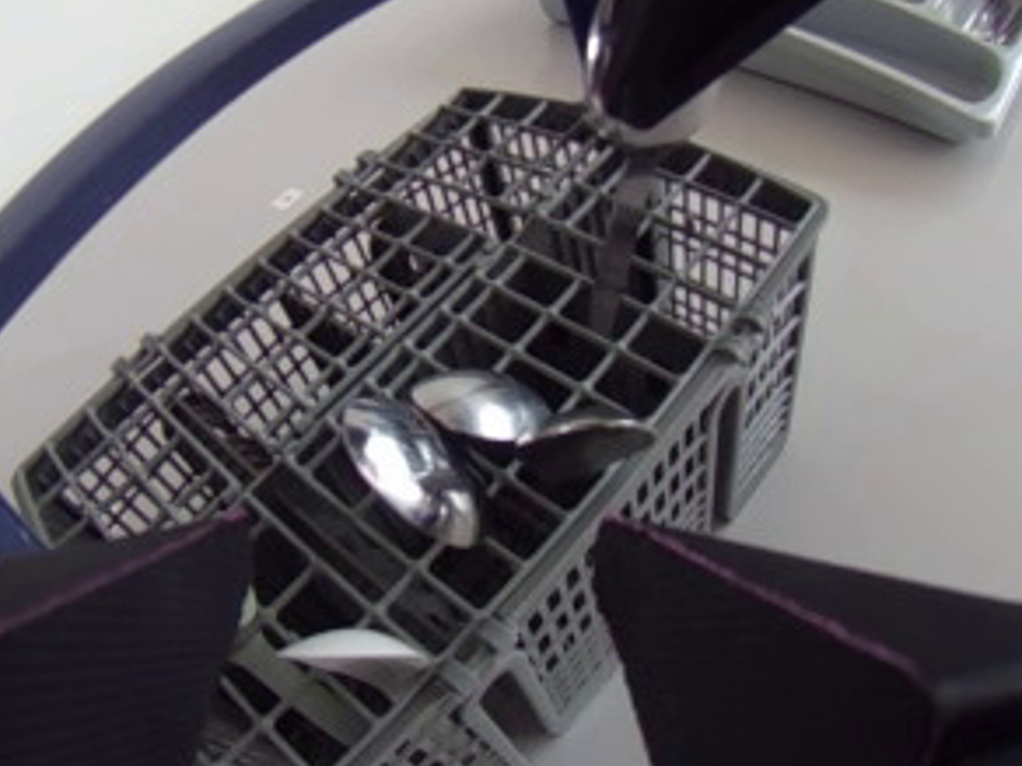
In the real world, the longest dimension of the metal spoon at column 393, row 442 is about 4cm.
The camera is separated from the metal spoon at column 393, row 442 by 15cm.
